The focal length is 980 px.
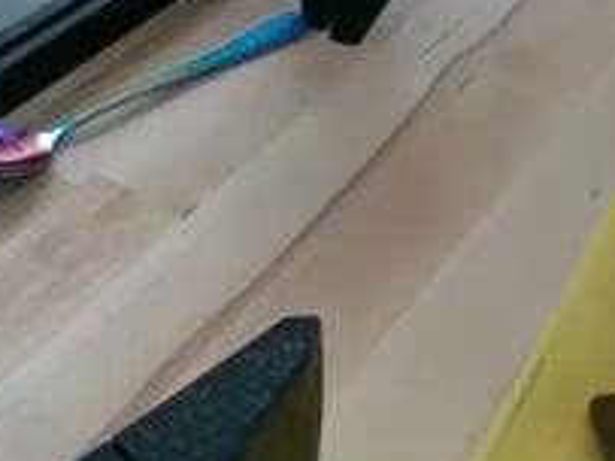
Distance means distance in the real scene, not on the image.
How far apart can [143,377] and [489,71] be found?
0.20m

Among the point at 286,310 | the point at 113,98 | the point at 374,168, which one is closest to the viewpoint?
the point at 286,310

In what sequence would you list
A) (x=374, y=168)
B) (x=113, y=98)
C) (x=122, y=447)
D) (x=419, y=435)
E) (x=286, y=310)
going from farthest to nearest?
(x=113, y=98) > (x=374, y=168) > (x=286, y=310) > (x=419, y=435) > (x=122, y=447)

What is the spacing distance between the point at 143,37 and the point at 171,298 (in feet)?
0.49

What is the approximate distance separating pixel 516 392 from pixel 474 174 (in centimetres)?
9.8

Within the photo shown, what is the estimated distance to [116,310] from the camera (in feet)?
1.09

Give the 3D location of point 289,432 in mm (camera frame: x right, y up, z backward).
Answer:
(-1, -18, -89)

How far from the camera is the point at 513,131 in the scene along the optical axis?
15.02 inches

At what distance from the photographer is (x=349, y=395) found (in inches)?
11.91

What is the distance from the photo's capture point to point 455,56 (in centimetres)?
41.7

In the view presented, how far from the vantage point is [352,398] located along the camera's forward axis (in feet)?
0.99

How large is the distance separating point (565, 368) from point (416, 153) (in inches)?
4.34

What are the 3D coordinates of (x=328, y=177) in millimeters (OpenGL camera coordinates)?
(9, 20, -369)

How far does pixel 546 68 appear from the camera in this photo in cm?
40.9

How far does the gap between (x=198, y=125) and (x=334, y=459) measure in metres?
0.16

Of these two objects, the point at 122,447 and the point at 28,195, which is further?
the point at 28,195

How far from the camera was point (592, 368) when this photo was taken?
0.30 meters

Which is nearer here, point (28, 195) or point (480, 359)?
point (480, 359)

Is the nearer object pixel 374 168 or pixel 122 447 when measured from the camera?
pixel 122 447

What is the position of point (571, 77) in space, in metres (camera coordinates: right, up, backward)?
(0.112, 0.065, -0.403)

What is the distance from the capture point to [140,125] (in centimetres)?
39.6

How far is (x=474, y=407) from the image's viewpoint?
0.30 meters

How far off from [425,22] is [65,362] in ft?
0.72
